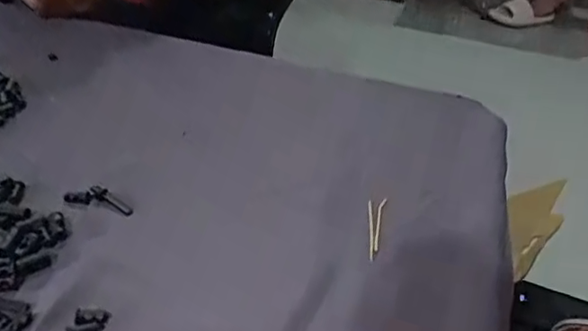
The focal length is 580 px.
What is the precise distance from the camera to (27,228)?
361 mm

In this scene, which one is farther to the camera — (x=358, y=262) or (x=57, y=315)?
(x=358, y=262)

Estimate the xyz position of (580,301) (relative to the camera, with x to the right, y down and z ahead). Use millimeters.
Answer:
(365, 174, 745)

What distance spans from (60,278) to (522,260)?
536 millimetres

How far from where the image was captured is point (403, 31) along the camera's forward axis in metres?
1.77

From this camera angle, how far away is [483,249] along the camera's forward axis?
1.259ft

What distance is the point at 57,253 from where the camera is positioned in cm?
35.1

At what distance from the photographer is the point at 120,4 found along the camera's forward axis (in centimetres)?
72.9

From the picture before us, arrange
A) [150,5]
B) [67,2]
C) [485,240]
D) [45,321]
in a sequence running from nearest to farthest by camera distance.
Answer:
[45,321], [485,240], [67,2], [150,5]

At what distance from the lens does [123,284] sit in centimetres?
34.0

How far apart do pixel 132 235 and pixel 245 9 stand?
0.40 metres

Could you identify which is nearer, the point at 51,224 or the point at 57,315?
the point at 57,315

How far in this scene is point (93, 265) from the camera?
0.35 m

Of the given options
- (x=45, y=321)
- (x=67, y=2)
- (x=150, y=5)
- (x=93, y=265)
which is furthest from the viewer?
(x=150, y=5)

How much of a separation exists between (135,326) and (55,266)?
0.06 meters

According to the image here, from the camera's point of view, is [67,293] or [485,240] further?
[485,240]

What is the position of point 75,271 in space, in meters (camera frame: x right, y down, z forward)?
(-0.127, 0.062, 0.341)

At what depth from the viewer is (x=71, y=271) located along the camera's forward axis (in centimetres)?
34.1

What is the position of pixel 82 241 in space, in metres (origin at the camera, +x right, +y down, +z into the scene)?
(-0.131, 0.047, 0.361)

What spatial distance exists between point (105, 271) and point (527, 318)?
0.56 m

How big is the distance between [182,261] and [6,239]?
4.19 inches

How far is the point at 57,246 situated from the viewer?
0.35 metres
